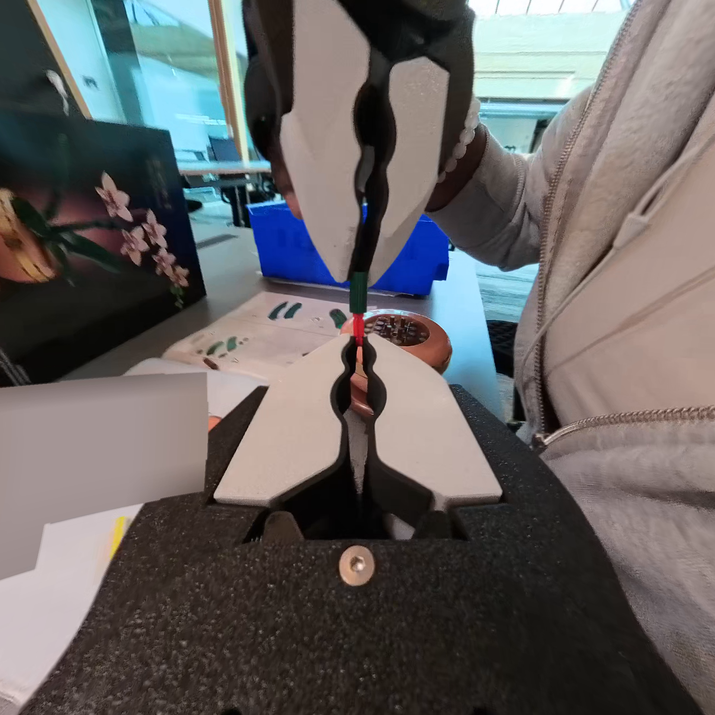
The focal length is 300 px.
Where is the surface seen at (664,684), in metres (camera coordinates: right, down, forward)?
(0.042, 0.044, 0.041)

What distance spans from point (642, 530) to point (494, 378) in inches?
7.53

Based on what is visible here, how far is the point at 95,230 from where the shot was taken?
0.868 ft

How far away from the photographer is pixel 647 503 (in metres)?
0.112

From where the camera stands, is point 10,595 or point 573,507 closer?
point 573,507

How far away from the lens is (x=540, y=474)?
68 millimetres

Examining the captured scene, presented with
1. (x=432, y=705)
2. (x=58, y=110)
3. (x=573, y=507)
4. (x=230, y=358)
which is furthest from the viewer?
(x=58, y=110)

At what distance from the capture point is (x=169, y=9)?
3.971 meters

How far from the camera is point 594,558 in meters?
0.054

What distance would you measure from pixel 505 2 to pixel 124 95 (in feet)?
17.887

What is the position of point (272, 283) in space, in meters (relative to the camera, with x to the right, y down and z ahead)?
(-0.138, -0.120, 0.485)

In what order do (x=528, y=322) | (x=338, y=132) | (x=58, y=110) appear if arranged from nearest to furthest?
(x=338, y=132)
(x=528, y=322)
(x=58, y=110)

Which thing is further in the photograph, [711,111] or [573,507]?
[711,111]

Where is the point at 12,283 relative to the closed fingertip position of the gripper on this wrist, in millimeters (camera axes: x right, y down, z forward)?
(-249, -45, 72)

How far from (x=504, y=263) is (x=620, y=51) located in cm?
18.8

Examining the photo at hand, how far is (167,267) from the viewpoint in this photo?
1.135 ft

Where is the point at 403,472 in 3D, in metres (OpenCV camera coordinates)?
(0.011, 0.026, 0.068)

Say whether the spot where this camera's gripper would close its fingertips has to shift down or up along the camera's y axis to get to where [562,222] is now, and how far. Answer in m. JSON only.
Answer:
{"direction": "up", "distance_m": 0.079}

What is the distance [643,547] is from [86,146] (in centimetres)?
42.9

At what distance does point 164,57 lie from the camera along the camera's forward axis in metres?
4.124

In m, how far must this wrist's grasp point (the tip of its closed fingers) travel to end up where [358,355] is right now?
0.044

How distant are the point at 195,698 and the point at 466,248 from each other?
1.177 ft

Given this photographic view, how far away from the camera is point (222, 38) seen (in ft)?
11.297

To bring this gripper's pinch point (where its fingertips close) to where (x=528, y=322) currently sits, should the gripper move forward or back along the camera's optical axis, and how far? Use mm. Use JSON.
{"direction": "forward", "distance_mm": 70}

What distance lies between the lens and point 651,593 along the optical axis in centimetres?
10.5

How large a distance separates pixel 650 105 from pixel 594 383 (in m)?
0.143

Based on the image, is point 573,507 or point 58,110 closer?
point 573,507
